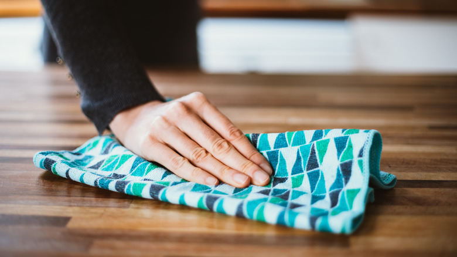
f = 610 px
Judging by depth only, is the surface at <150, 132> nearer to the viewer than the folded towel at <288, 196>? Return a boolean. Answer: False
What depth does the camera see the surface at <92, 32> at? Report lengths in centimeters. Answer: 79.4
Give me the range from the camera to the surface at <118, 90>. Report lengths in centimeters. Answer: 77.6
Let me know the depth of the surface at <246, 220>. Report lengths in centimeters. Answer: 57.4
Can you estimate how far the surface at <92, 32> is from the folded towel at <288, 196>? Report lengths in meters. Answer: 0.361
